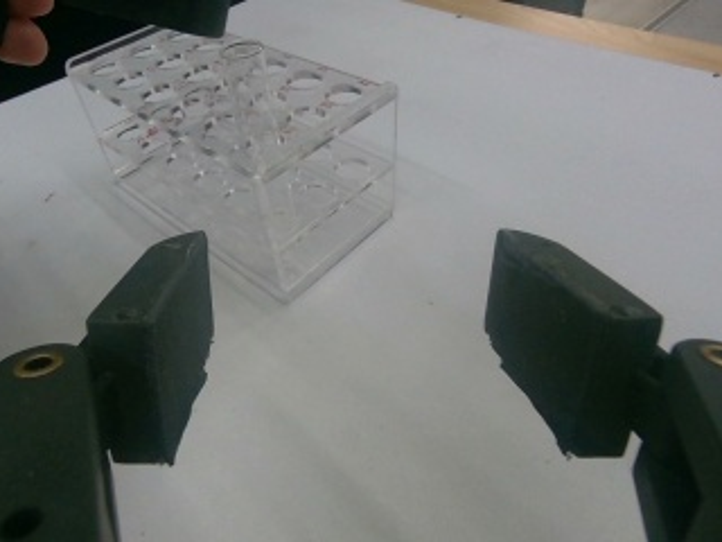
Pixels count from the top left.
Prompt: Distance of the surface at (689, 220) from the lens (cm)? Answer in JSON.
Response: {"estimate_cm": 25.6}

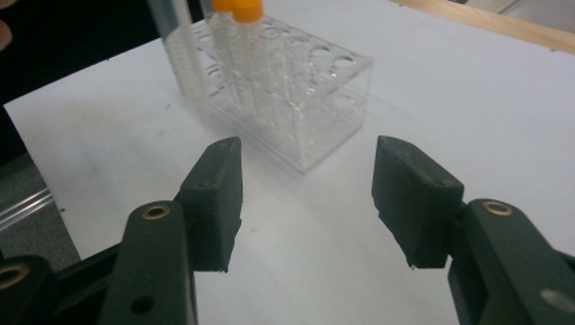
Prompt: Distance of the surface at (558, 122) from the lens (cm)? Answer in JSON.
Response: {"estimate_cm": 26.7}

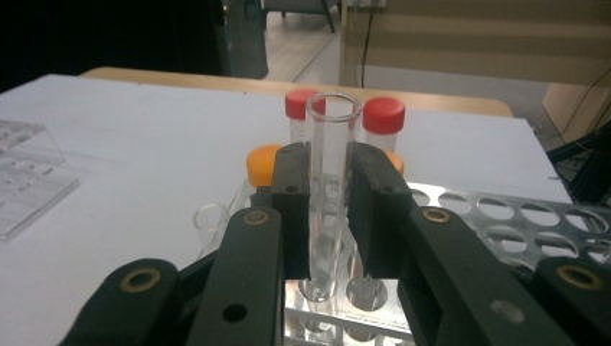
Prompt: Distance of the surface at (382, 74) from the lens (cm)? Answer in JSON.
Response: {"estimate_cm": 221.9}

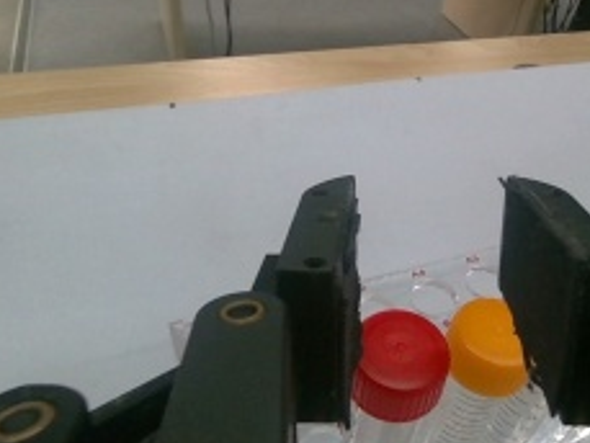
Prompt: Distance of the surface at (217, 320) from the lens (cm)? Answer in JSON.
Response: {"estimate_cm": 7.3}

